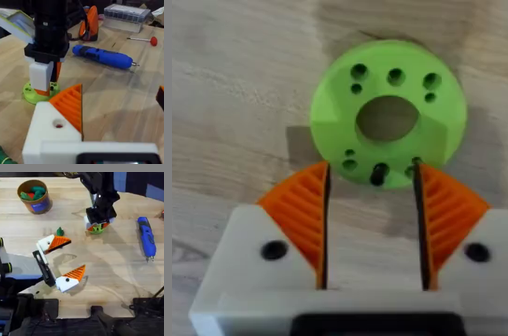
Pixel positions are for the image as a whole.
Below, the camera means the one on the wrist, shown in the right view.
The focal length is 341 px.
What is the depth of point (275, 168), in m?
0.229
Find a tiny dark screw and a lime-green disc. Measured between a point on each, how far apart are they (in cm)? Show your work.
Tiny dark screw: pixel (377, 174), depth ≈ 20.3 cm
Lime-green disc: pixel (335, 116), depth ≈ 18.9 cm
Offset across the image ≈ 4.0 cm
Depth offset = 20.3 - 18.9 = 1.4 cm
Distance = sqrt(offset across the image^2 + depth offset^2) = sqrt(4.0^2 + 1.4^2) = 4.2 cm
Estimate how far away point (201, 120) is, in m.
0.211
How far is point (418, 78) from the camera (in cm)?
17.8
